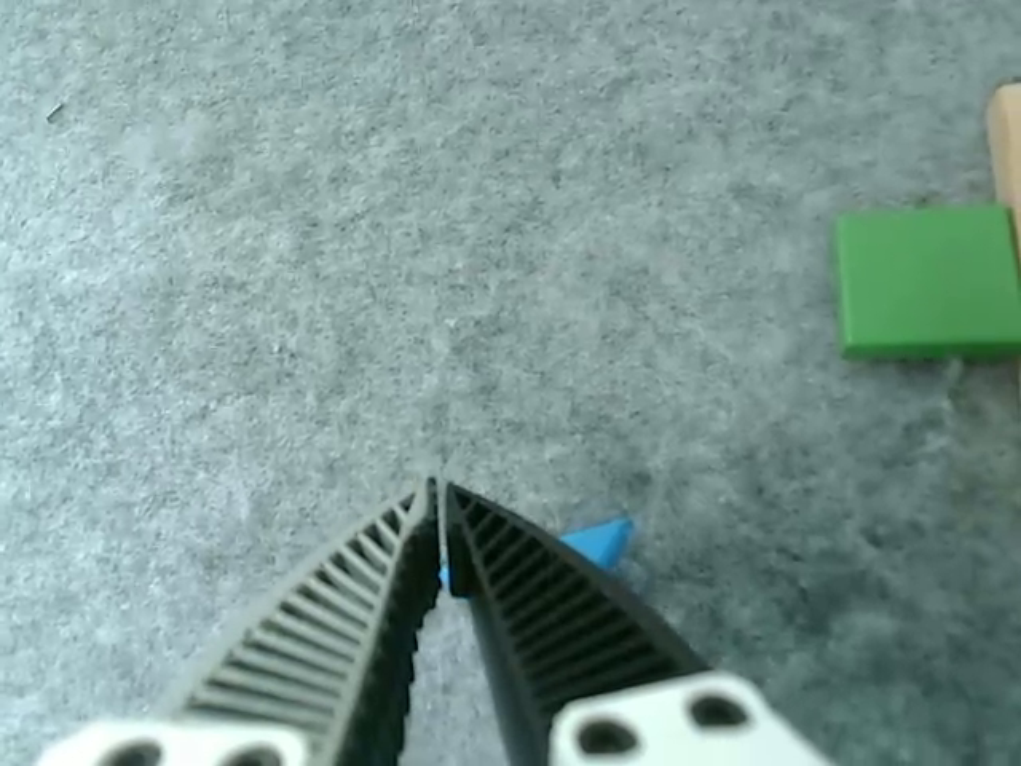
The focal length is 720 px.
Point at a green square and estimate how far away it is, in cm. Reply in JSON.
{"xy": [930, 281], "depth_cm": 16.1}
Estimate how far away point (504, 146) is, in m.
0.22
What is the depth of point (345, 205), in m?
0.23
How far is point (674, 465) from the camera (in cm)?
17.2
